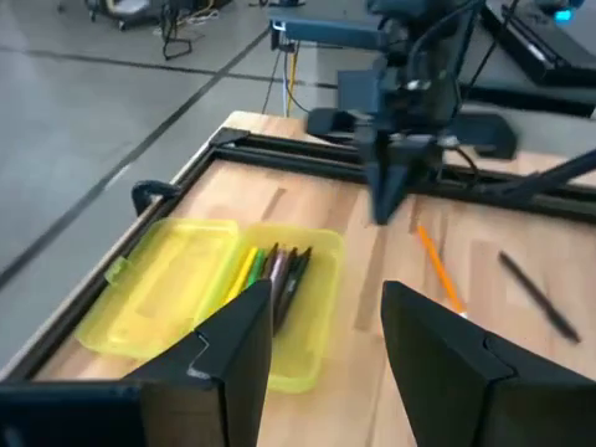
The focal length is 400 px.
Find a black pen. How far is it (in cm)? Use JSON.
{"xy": [554, 316], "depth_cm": 47.3}
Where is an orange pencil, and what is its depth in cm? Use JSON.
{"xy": [446, 281], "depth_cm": 51.6}
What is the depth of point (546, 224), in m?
0.595
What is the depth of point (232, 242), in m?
0.572
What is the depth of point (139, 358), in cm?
45.2
